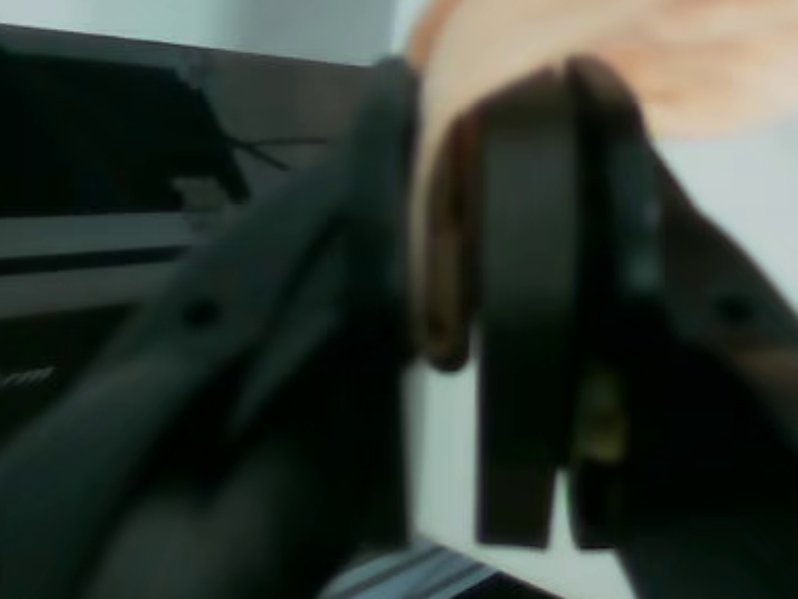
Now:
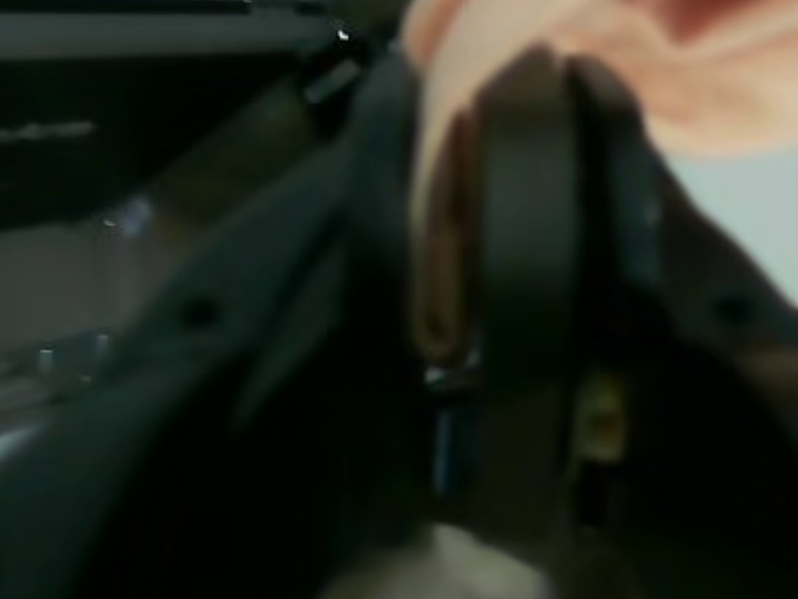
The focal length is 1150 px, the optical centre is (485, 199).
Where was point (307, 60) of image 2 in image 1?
hidden
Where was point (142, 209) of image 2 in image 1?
hidden
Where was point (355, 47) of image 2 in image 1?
hidden
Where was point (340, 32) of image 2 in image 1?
hidden
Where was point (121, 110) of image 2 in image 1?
[80, 356]
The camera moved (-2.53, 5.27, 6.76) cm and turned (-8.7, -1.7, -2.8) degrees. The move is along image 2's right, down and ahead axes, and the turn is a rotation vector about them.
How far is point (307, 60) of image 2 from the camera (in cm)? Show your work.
In image 1: hidden, so can't triangulate
Depth ≈ 134.7 cm
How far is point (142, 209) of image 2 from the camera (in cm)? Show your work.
In image 1: hidden, so can't triangulate
Depth ≈ 161.0 cm
